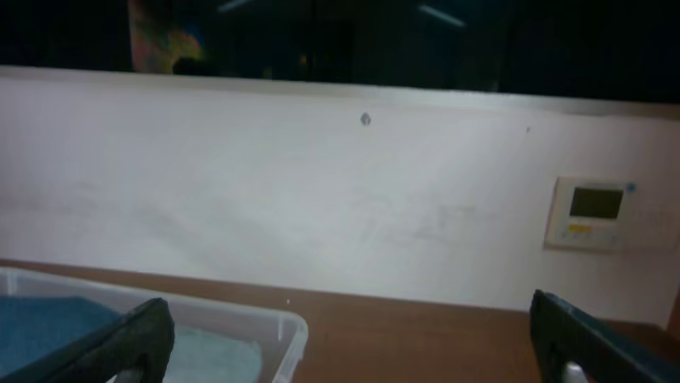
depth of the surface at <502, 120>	582 millimeters.
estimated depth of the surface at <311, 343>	521 millimeters.
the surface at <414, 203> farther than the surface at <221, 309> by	266 millimeters.
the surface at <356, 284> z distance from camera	673 millimeters.
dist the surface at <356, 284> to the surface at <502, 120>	397 millimeters.
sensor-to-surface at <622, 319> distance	639 millimeters.
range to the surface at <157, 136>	639 millimeters.
